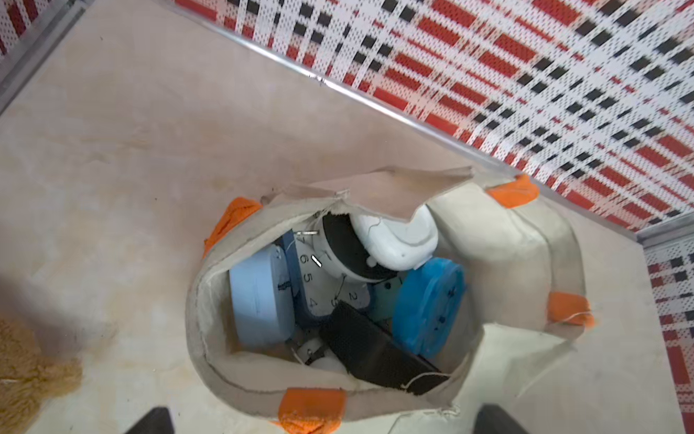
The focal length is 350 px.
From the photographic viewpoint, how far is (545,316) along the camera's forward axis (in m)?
0.338

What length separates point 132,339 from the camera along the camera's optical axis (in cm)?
34.9

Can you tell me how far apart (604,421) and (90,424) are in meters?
0.701

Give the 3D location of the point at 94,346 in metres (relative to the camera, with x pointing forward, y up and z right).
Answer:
(0.332, -0.121, -0.253)

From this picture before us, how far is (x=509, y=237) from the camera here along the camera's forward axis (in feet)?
1.240

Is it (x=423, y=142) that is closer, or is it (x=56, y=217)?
(x=56, y=217)

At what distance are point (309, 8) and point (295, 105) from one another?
140 millimetres

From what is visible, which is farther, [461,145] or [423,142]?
[461,145]

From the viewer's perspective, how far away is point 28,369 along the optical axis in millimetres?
262

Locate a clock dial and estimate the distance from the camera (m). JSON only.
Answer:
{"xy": [313, 276], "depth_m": 0.426}

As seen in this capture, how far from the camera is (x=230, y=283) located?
0.312m

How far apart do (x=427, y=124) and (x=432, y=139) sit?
0.123 feet

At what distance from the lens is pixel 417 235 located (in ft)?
1.241

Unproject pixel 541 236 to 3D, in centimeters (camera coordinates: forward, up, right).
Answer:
(36.9, -1.9, 19.4)

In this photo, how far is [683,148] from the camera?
674 mm

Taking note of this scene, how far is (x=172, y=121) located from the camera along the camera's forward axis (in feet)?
1.523

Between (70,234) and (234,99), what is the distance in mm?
273

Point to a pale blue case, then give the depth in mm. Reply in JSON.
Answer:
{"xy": [259, 297], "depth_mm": 314}

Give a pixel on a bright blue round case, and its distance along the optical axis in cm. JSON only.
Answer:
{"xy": [430, 308], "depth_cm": 36.7}

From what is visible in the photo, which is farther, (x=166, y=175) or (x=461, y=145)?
(x=461, y=145)
